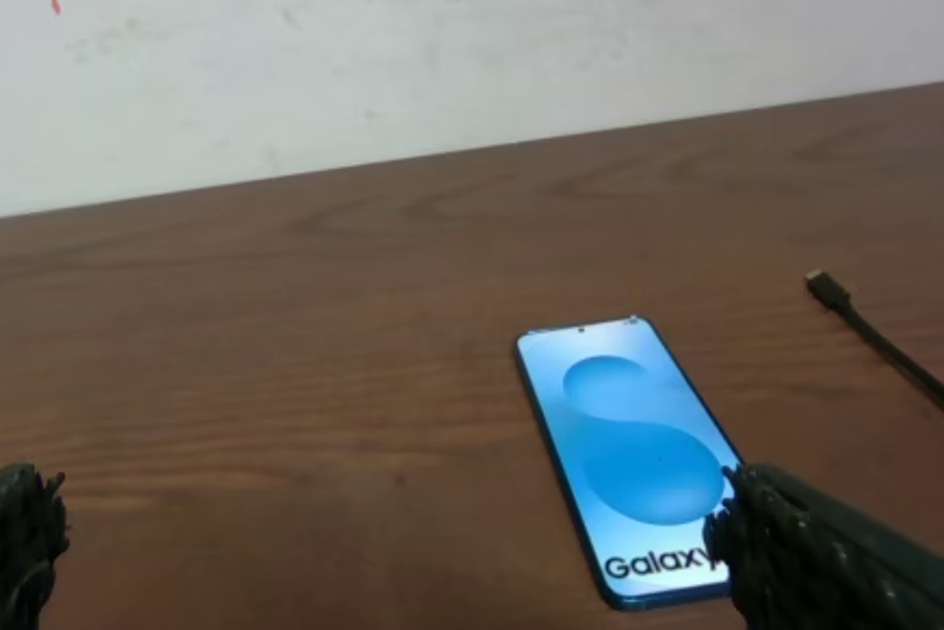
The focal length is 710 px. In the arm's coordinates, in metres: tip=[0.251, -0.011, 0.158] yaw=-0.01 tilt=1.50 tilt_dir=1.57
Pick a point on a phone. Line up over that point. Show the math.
Phone: pixel (644, 451)
Going straight down, the gripper lands: below the picture
Error right in the picture ≈ 0.098 m
Error up in the picture ≈ 0.156 m
Picture right, in the arm's axes = (cos(yaw), sin(yaw)) = (cos(-0.01), sin(-0.01)) = (1.000, -0.010)
Picture up, in the arm's axes = (-sin(yaw), cos(yaw)) = (0.010, 1.000)
Move = error right × picture right + error up × picture up = 0.098 × (1.000, -0.010) + 0.156 × (0.010, 1.000) = (0.100, 0.155) m
New position = tip + move = (0.251, -0.011) + (0.100, 0.155) = (0.351, 0.144) m
Length of the move = √(0.100² + 0.155²) = 0.184 m
Lined up before the move (within 0.02 m)? 0.184 ≥ 0.02, so no
